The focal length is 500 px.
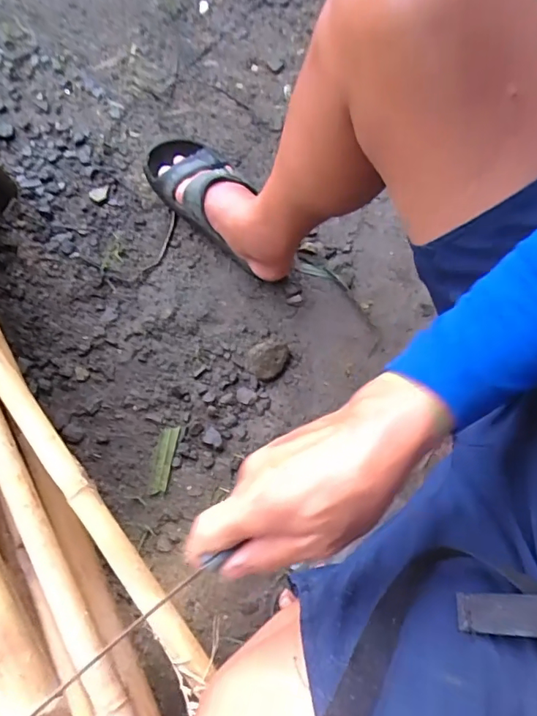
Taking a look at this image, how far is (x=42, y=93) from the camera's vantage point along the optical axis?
84.3 cm

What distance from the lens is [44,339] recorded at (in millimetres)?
746

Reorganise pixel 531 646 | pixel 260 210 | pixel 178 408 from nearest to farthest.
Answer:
1. pixel 531 646
2. pixel 260 210
3. pixel 178 408

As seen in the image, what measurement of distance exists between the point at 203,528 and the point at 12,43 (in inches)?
37.10

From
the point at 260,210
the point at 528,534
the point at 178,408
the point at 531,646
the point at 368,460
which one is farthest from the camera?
the point at 178,408

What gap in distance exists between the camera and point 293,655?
33.6cm

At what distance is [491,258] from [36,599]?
0.539 metres

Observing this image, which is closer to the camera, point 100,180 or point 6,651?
point 6,651

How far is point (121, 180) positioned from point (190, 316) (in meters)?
0.255

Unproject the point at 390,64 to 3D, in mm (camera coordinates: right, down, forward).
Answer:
(80, -192, 324)

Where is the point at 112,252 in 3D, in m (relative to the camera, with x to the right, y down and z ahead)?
(-0.243, -0.165, 0.771)

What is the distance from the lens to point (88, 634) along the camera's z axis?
0.477m

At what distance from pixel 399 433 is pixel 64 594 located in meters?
0.394

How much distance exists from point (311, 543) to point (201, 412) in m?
0.471

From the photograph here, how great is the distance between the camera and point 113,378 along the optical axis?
0.744 metres

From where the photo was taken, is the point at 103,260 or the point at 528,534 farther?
the point at 103,260

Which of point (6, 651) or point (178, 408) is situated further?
point (178, 408)

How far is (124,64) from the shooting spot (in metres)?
0.853

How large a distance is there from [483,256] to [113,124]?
27.00 inches

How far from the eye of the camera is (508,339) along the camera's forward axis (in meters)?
0.301

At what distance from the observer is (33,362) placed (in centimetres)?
74.3

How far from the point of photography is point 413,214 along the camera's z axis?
1.346 feet

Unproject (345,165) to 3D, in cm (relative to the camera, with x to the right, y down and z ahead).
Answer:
(7.3, -18.2, 46.9)
